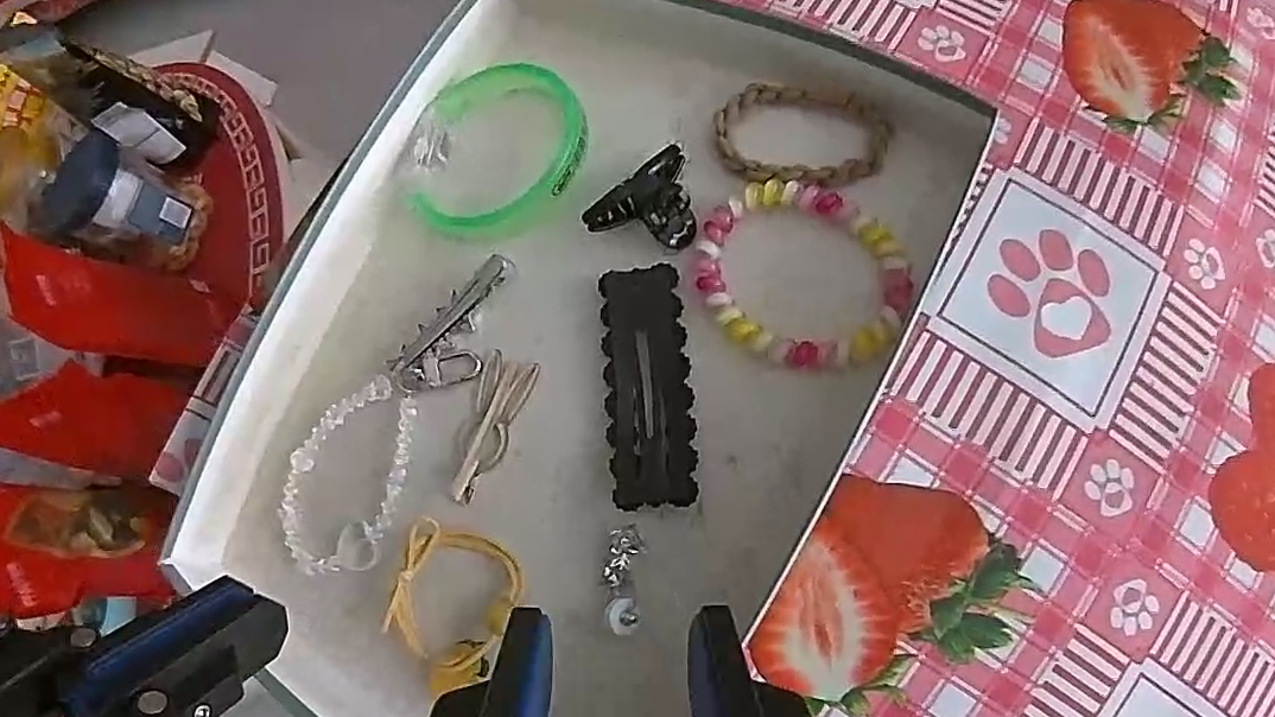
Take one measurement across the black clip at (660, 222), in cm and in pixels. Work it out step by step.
Actual span ≈ 3.1 cm
Opposite edges: (626, 178), (682, 249)
Span in pixels = √((682 - 626)² + (249 - 178)²) = 90 px
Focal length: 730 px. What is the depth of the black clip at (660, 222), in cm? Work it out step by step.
Distance = focal length · actual span / span in pixels = 730 · 3.1 / 90 = 25.1 cm
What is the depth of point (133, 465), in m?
0.474
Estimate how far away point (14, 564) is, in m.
0.401
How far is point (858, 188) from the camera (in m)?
0.230
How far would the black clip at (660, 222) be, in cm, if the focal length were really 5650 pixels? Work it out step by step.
Distance = focal length · actual span / span in pixels = 5650 · 3.1 / 90 = 194.6 cm
